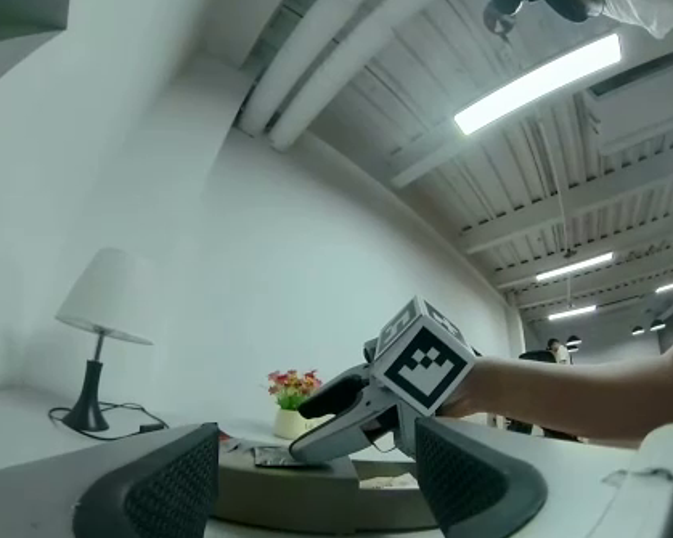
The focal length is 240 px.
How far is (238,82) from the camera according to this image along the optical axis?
1.256 metres

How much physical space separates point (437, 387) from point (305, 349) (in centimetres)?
120.7

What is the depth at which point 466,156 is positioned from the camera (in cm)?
216.2

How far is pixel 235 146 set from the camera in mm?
1384

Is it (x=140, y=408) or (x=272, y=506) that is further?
(x=140, y=408)

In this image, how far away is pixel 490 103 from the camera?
3.990ft

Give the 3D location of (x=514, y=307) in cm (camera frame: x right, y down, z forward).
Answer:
(360.0, 69.1, 432.2)

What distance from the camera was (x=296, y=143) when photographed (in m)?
1.739

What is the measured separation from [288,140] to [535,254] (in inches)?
158.15

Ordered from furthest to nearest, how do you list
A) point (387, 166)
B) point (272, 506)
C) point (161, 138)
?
point (387, 166) > point (161, 138) > point (272, 506)

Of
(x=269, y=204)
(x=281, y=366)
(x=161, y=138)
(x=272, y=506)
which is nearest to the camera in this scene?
(x=272, y=506)

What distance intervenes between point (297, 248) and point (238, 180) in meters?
0.537

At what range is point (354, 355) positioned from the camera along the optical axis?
1.525 m

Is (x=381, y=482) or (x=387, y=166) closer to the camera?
(x=381, y=482)

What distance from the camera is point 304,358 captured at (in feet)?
4.186

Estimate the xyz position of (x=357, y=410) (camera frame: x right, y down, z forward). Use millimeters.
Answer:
(22, 130, 203)

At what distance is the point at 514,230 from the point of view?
2.650 meters

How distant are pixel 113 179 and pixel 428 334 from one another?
1110 mm

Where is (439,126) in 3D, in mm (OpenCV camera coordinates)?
(910, -1261, 1945)

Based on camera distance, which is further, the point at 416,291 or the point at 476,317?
the point at 476,317

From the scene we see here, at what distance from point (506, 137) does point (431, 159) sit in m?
0.794

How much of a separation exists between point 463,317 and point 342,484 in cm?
302.3

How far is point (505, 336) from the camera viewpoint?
12.902 ft
